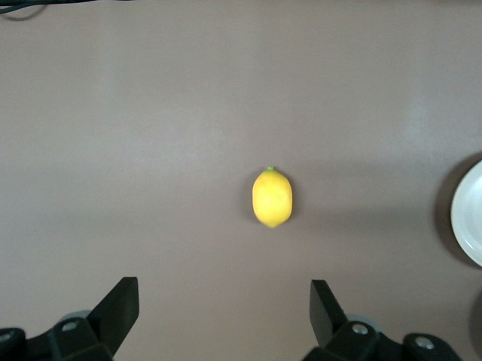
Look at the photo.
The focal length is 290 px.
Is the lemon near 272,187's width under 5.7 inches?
yes
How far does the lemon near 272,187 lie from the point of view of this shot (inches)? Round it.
Close to 17 inches.
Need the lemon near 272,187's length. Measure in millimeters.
Looks like 95 millimeters.
